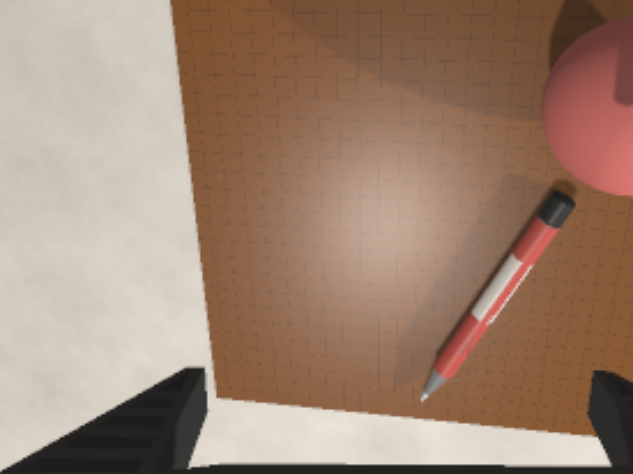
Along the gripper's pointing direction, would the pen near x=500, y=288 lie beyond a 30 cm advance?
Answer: No.
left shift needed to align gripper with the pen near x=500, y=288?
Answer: No.
